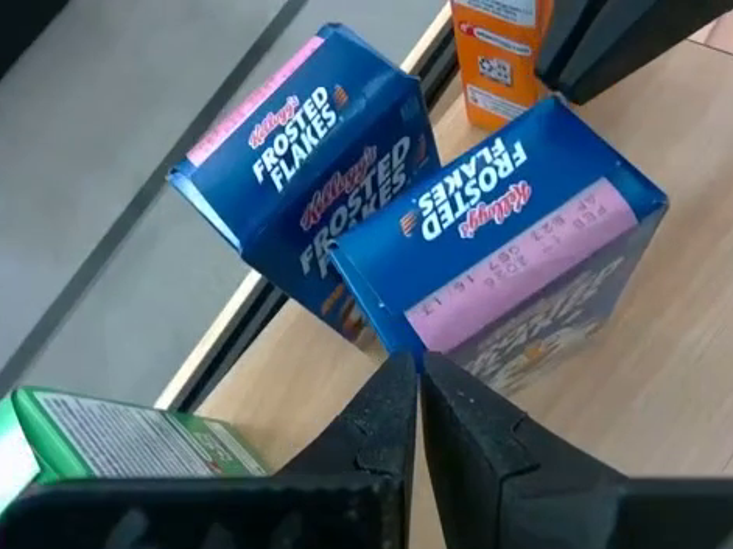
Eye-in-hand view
Prompt: To get the orange cereal box located at (500, 25) over to the pink label strip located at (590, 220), would it have to move closer to the camera or farther from the camera?
Response: closer

Prompt: Locate the green box located at (53, 436) first; is the blue box located at (321, 148) on its left or right side in the image?
Response: right

Prompt: Given that the green box located at (53, 436) won't move, must the pink label strip go left or right to reach it?
Response: left

Prompt: Horizontal direction for moving the orange cereal box located at (500, 25) to the green box located at (53, 436)? (left/right)
Response: left

